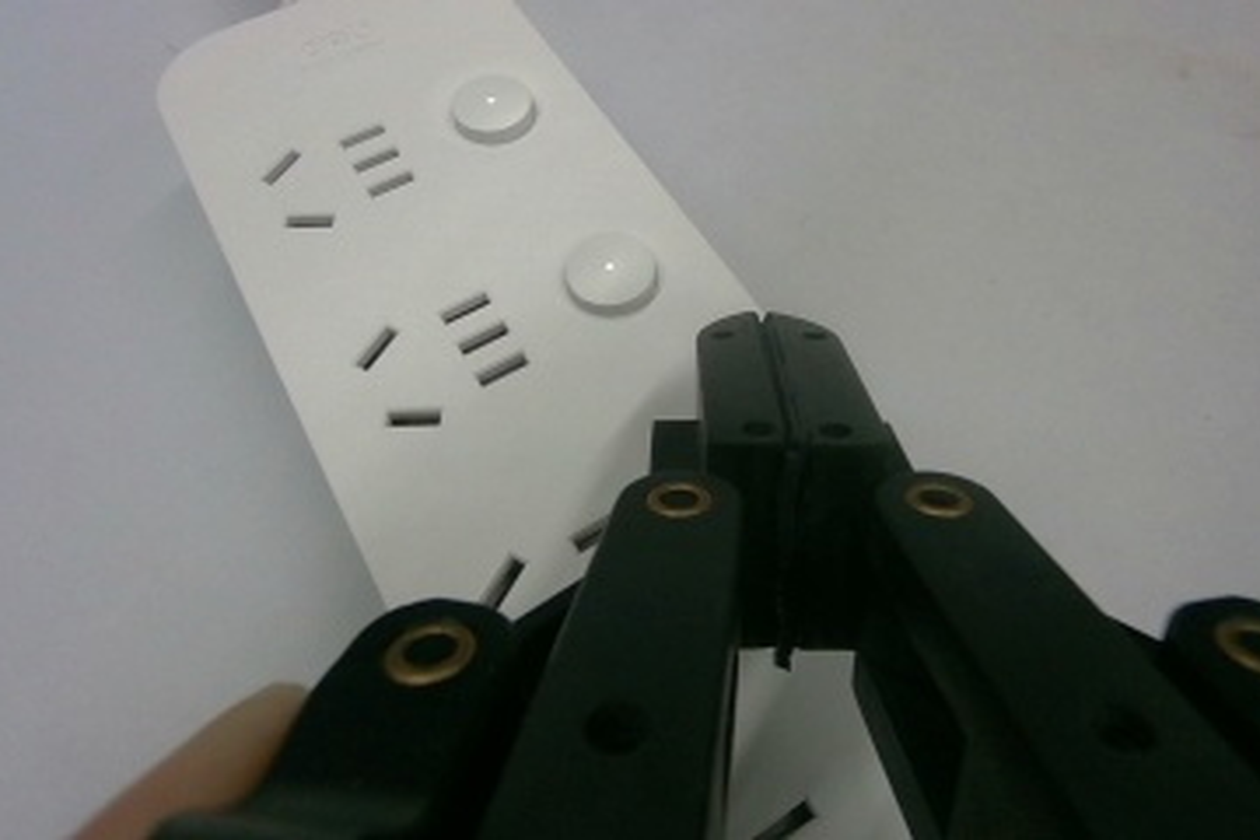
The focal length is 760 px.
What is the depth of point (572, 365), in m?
0.114
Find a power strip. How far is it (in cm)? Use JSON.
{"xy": [477, 271], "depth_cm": 12.2}
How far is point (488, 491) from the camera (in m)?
0.105
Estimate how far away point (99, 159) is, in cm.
17.0
